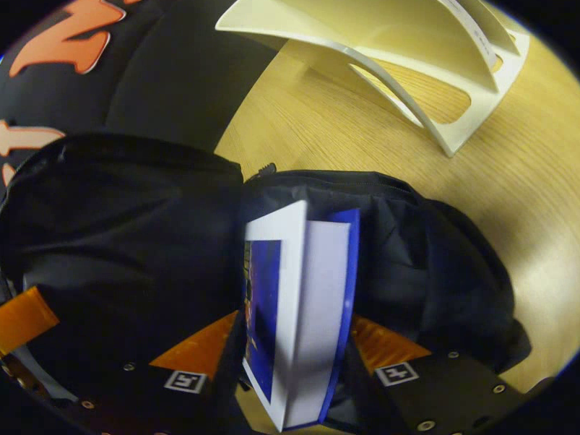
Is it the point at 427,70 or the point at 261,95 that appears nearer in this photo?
the point at 427,70

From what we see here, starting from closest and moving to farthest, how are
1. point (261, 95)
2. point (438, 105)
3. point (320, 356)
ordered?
point (320, 356) → point (438, 105) → point (261, 95)

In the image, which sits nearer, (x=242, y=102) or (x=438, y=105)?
(x=438, y=105)

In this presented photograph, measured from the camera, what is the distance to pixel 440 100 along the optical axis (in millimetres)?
154

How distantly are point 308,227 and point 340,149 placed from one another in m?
0.190

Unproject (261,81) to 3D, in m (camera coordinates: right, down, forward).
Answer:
(-0.062, -0.360, 0.449)

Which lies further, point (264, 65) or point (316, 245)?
point (264, 65)

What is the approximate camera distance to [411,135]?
18.2 centimetres

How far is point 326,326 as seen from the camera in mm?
86

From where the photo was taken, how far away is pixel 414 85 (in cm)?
17.4

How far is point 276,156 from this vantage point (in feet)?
1.154

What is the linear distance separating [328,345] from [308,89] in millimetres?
371

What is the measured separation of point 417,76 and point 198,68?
0.418 m

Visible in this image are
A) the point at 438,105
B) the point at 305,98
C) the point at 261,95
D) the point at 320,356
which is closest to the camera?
the point at 320,356

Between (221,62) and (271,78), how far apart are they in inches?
4.69

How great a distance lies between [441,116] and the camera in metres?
0.155

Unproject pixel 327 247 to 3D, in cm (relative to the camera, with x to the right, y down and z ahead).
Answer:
(1.5, 1.3, 9.0)

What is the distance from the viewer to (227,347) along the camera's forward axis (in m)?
0.094

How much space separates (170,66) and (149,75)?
0.161 feet

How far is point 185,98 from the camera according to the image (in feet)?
1.341

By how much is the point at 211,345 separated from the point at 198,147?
1.851 feet

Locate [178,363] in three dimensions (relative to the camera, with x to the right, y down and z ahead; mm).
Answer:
(-46, 70, 70)

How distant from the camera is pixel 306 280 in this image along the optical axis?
3.42 inches
